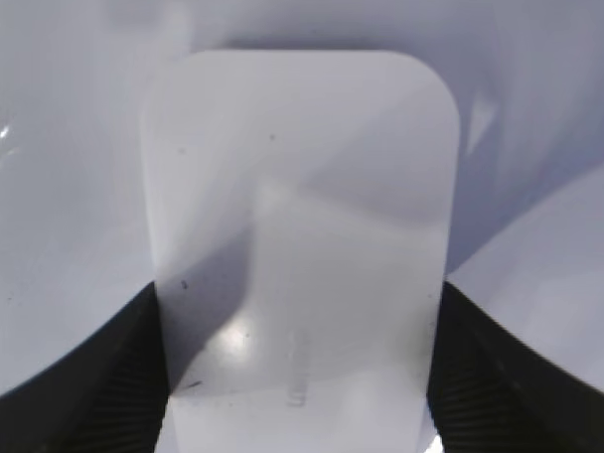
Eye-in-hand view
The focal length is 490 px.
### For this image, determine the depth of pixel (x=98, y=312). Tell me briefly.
Approximately 0.157 metres.

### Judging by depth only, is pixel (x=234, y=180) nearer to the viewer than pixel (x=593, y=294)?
Yes

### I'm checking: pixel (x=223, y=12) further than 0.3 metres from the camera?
No

